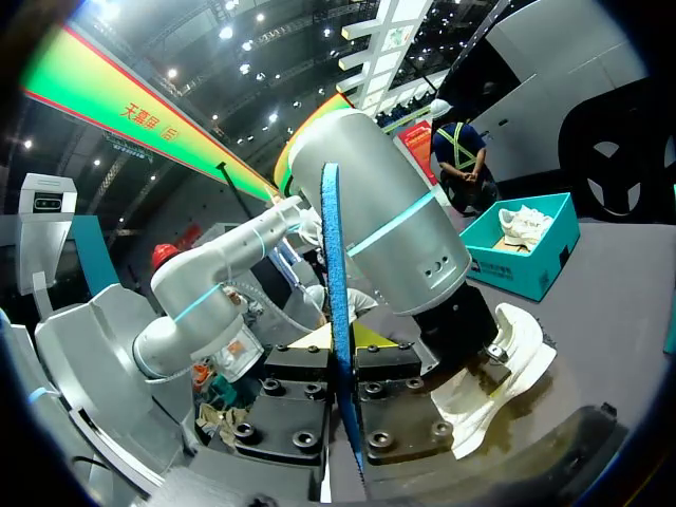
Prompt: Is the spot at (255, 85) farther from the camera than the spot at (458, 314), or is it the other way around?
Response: the spot at (255, 85)

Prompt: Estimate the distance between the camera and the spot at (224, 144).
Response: about 5.75 m

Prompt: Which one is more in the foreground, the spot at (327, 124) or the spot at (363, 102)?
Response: the spot at (327, 124)

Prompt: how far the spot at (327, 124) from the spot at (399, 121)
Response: about 8.44 m

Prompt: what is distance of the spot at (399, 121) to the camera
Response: about 7.13 m

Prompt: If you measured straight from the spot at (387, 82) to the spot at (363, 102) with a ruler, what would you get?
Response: about 1.14 m

